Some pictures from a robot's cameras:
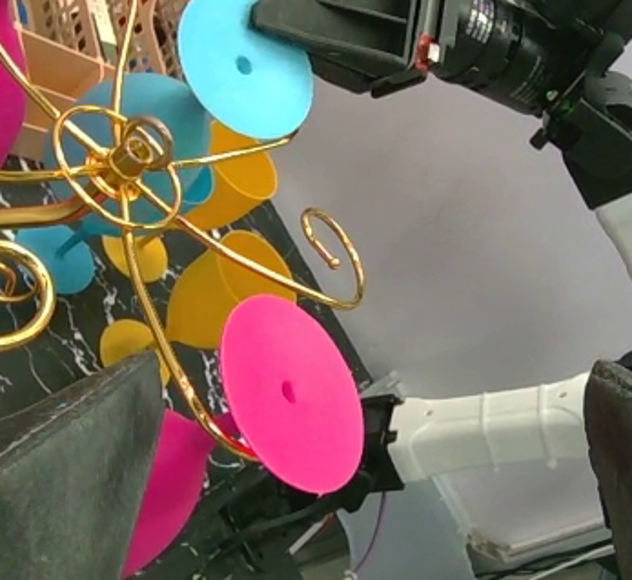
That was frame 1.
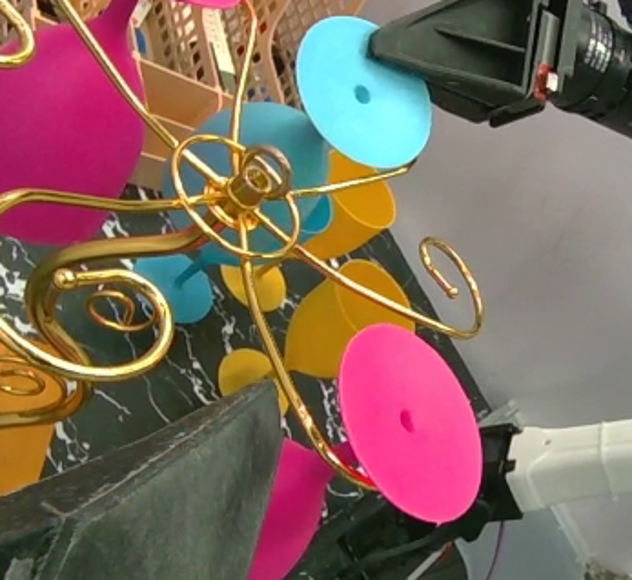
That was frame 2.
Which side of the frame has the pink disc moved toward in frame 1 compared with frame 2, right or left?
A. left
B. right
A
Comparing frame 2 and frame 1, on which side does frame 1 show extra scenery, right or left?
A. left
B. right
B
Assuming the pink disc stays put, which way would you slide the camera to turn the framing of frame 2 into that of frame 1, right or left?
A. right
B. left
A
